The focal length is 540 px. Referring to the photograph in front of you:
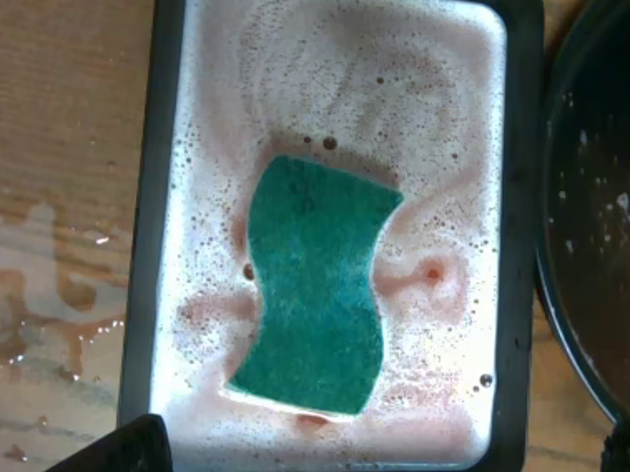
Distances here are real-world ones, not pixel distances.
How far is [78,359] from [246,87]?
159 mm

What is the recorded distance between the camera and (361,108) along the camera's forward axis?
0.960ft

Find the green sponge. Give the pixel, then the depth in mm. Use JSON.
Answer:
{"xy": [319, 285], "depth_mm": 270}

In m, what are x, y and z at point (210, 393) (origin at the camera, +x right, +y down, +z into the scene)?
(-0.051, 0.078, 0.273)

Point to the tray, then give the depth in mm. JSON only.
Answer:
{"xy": [454, 354], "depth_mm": 281}

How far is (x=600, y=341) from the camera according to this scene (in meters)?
0.293

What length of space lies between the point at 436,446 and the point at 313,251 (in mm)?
122

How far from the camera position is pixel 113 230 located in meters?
0.283

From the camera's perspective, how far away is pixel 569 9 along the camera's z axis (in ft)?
1.021

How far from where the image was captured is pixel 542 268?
285mm

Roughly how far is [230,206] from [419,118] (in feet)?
0.367

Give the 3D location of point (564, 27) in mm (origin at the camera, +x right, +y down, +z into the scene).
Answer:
(150, -126, 310)

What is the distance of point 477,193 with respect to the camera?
29.2 cm

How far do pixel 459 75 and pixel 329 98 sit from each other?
2.93 inches

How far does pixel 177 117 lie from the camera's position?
28.5 centimetres

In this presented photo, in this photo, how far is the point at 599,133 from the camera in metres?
0.303
